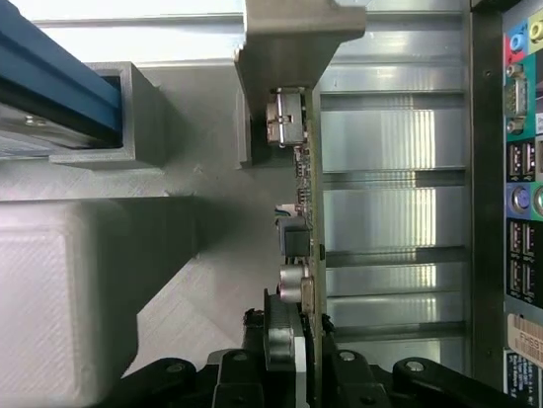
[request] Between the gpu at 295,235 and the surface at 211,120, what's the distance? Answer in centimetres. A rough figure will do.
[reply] 9
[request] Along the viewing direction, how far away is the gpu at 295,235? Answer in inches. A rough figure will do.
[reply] 5
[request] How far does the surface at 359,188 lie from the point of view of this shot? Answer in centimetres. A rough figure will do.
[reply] 20
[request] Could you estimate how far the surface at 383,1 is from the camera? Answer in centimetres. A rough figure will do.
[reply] 20
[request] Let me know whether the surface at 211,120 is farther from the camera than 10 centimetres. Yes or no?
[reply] Yes.
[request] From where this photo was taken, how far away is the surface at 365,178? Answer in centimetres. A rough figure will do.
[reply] 20
